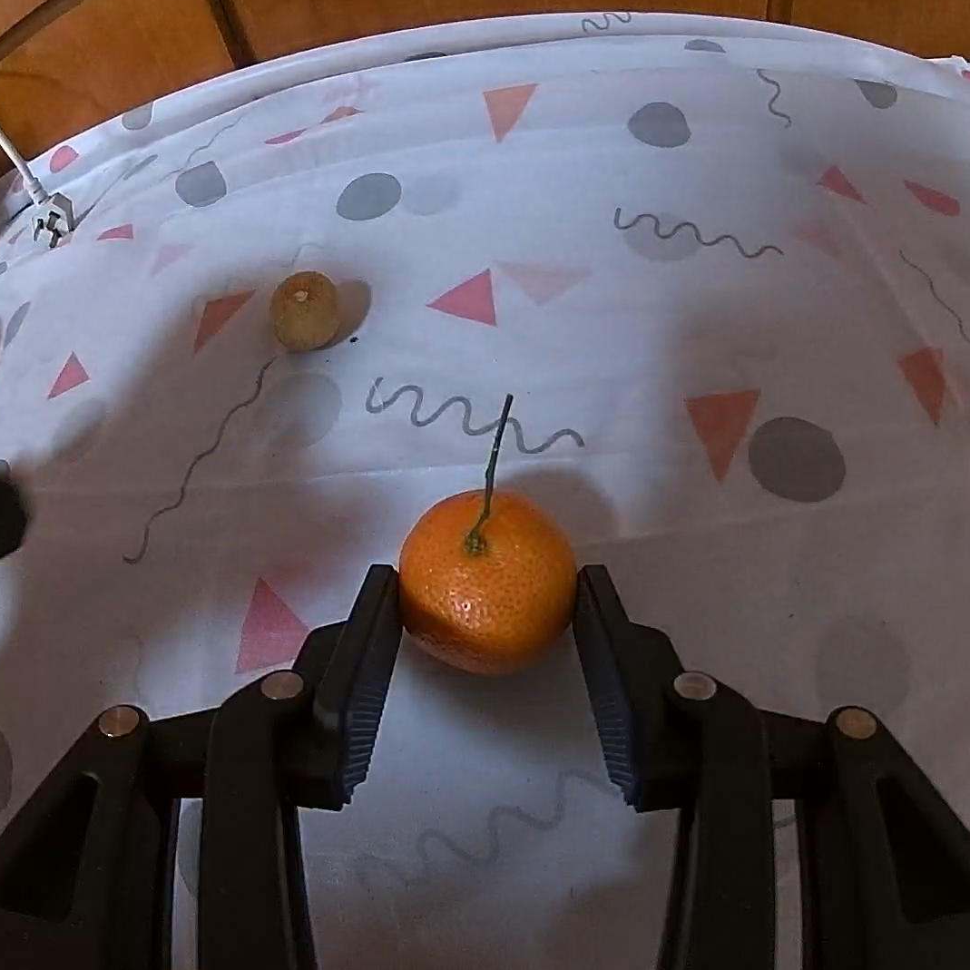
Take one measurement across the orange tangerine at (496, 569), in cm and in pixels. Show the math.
Physical size ≈ 3.9 cm
Edges: (420, 648), (548, 517)
Size in the image = sqrt((548 - 420)^2 + (648 - 517)^2) = 183 px
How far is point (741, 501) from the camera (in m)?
0.140
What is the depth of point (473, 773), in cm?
11.1
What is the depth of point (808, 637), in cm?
11.6
